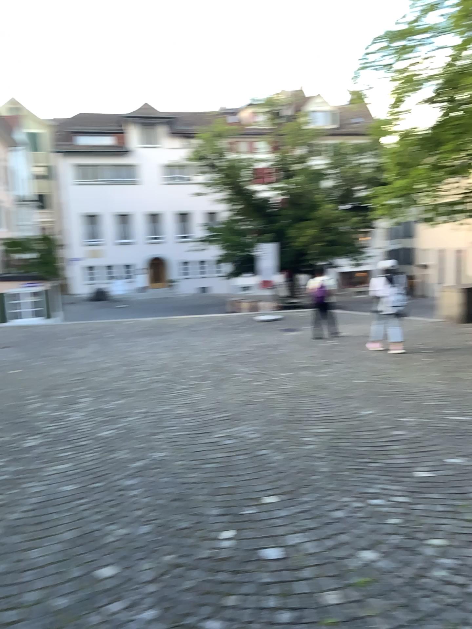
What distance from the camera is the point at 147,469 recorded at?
3725 mm

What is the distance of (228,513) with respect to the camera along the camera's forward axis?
294 centimetres

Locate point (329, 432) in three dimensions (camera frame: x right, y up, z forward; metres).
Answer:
(0.79, -1.04, 4.38)

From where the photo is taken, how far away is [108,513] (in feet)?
9.92

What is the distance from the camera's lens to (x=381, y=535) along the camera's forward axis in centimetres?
260

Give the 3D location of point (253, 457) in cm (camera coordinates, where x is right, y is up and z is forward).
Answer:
(13, -110, 387)

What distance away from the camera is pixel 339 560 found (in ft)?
7.86

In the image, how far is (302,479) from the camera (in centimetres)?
339

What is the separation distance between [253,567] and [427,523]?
0.97 meters

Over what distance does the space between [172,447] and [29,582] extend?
6.20ft

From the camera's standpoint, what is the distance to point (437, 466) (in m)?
3.49

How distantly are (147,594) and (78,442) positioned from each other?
2442 millimetres

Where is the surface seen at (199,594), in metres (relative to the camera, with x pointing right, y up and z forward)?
(-0.15, -1.20, 2.20)

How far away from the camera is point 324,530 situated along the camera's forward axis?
2678 mm

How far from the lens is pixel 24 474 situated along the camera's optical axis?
375 centimetres
